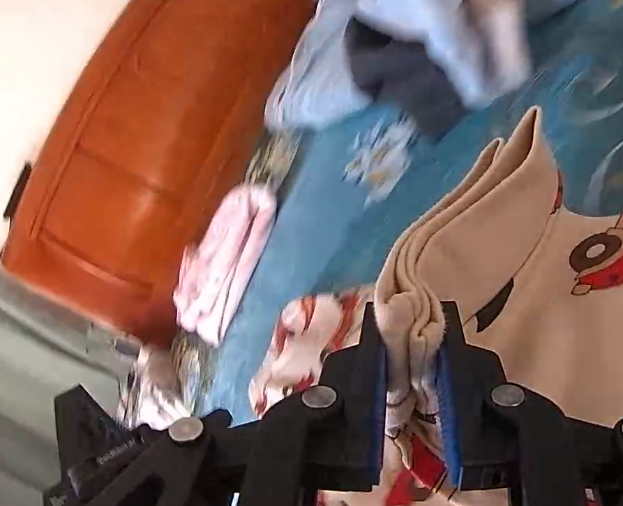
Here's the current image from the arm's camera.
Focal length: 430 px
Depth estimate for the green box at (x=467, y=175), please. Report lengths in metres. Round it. I can't answer that: there isn't a green box in the photo.
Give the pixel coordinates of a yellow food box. This image doesn't seem to have a yellow food box in it.
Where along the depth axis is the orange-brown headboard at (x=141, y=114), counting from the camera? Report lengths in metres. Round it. That's 1.15 m.
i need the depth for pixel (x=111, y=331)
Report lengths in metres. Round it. 1.17 m, roughly.
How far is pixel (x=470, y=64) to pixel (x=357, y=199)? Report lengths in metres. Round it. approx 0.25 m
